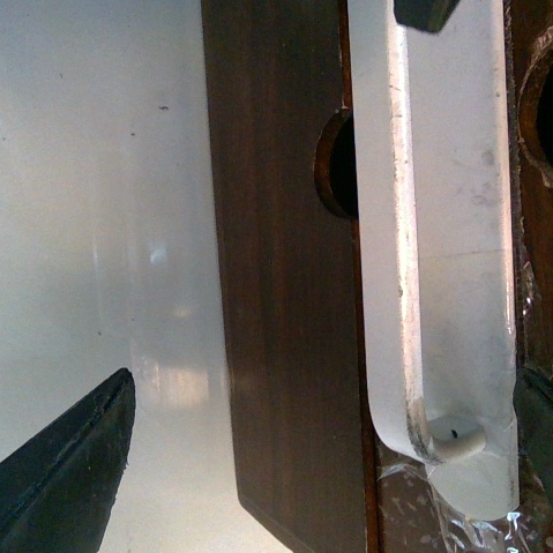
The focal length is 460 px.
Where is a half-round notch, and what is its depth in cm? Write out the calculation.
Pixel: (336, 166)
Edge pixels: (331, 116), (337, 215)
Span in the image = √((337 - 331)² + (215 - 116)²) = 99 px
Physical span ≈ 3.5 cm
Distance from the camera = focal length × physical span / span in the image = 460 × 3.5 / 99 = 16.3 cm
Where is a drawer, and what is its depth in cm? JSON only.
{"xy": [274, 289], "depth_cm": 20.5}
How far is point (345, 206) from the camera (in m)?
0.16
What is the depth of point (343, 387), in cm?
16.8
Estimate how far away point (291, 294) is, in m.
0.19
